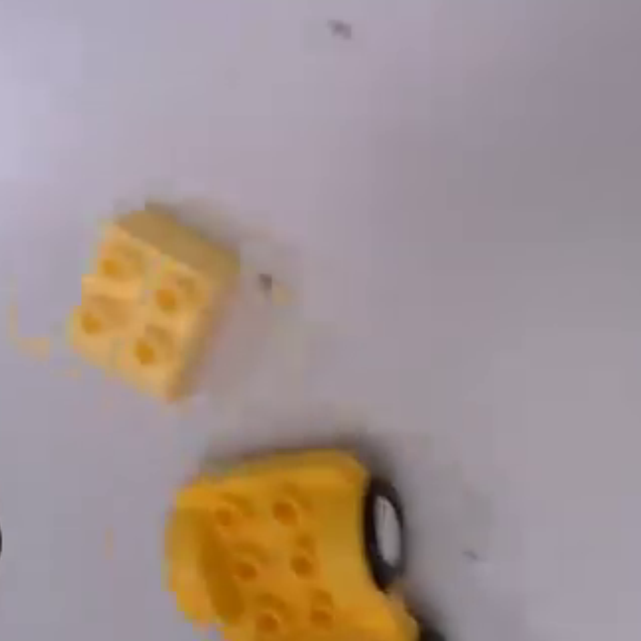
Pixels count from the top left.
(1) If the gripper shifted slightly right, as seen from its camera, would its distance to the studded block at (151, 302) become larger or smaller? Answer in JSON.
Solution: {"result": "larger"}
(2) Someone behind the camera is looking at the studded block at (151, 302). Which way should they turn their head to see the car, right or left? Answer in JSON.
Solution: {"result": "right"}
